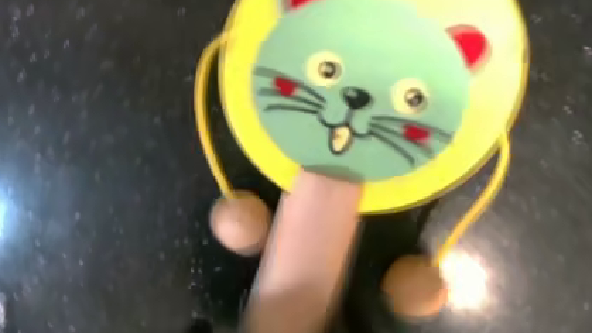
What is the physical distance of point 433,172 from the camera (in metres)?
0.08

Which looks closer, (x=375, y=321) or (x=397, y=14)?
(x=397, y=14)

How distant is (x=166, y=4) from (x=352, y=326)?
6.9cm

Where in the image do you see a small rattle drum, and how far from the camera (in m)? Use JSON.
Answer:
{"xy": [375, 69], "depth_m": 0.078}

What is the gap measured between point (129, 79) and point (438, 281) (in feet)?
0.23

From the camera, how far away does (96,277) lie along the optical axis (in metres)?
0.10

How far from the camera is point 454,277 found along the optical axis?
9.5 cm

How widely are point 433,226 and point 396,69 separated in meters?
0.03

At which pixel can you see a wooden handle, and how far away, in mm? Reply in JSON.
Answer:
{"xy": [296, 267], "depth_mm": 82}

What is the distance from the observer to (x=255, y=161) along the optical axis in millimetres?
81

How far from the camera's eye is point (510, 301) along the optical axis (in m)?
0.10

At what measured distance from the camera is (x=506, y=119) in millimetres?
80

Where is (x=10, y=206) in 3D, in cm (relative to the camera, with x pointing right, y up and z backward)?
(-6.4, -0.9, -9.5)

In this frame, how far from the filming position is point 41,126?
0.09m

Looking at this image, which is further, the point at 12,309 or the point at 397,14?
the point at 12,309

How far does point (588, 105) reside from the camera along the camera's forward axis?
3.53 inches

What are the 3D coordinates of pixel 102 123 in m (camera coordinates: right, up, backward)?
(-0.040, 0.009, -0.092)
